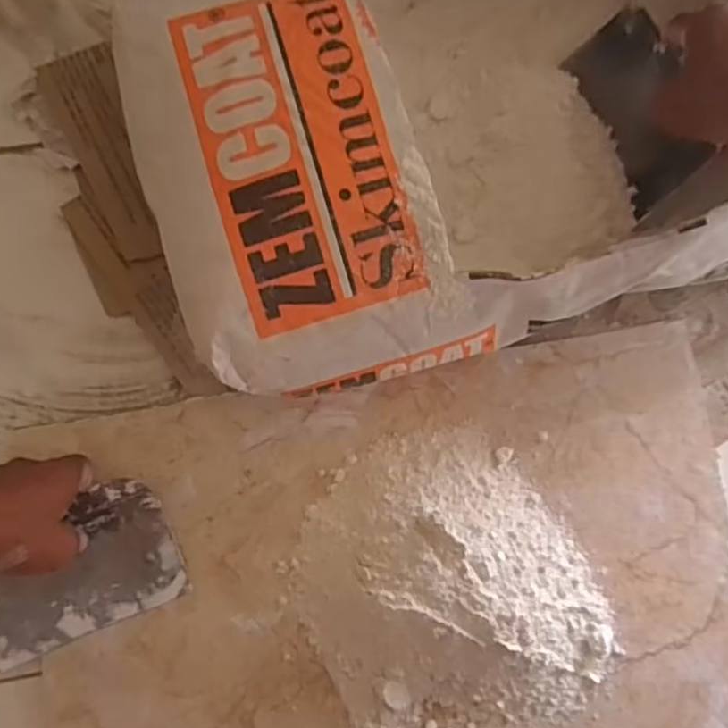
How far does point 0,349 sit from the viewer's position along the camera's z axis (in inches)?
20.38

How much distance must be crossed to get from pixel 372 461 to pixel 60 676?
0.269 m

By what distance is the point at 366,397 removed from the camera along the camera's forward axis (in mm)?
509

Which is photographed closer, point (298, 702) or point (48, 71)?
point (298, 702)

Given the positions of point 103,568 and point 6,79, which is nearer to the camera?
point 103,568

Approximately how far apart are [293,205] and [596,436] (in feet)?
0.934

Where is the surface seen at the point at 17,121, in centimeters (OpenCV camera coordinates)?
(-28.1, -19.4, 55.6)

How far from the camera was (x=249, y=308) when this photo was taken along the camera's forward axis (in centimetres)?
40.4

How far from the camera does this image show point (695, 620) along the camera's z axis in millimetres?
498

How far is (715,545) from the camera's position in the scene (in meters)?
0.508

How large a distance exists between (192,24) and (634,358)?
0.385m

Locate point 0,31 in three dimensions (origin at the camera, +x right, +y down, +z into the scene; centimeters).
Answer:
(-30.2, -27.3, 57.3)

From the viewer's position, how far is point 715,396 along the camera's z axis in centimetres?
53.8

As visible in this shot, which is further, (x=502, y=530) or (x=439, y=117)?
(x=439, y=117)

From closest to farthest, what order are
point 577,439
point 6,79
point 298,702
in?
1. point 298,702
2. point 577,439
3. point 6,79

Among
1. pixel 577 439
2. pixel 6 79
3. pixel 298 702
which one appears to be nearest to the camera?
pixel 298 702

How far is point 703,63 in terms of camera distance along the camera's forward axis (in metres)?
0.381

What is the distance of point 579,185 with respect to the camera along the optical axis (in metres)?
0.465

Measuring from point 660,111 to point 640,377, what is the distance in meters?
0.196

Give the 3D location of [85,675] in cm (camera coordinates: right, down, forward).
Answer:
(-19.8, 22.2, 46.0)

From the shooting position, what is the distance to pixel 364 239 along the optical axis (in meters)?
0.403

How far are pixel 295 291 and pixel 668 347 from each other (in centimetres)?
30.5

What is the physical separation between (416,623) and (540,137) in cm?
34.0
